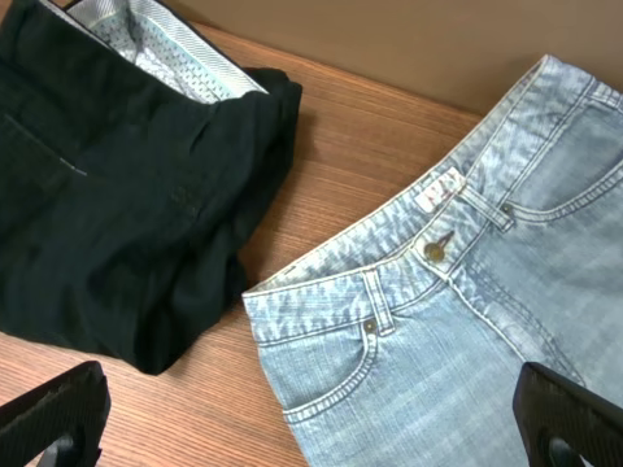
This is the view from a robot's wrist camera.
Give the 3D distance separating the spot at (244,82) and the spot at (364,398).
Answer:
That's roughly 27.6 cm.
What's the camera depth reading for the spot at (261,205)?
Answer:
About 33.0 cm from the camera.
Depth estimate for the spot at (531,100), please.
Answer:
It's roughly 33.8 cm from the lens.
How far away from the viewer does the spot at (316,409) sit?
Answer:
That's 31.6 cm.
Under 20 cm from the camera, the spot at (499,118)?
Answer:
No
